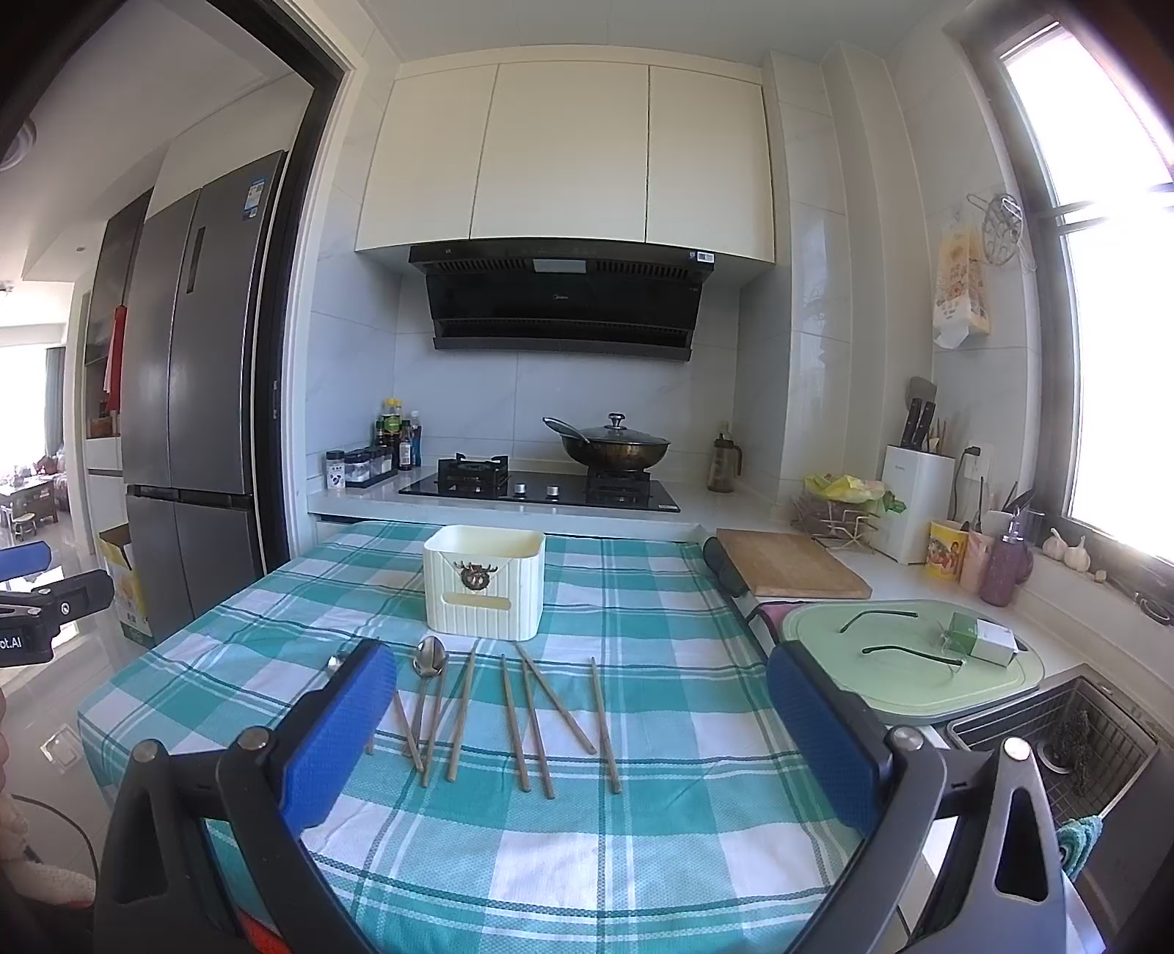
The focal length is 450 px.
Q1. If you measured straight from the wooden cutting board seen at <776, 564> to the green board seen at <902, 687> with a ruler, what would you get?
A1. roughly 38.1 cm

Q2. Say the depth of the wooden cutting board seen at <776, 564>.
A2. 73.0 cm.

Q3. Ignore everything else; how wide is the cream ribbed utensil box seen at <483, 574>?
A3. The cream ribbed utensil box seen at <483, 574>: about 16.5 cm.

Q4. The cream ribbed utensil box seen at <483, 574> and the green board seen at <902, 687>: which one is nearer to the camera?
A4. The green board.

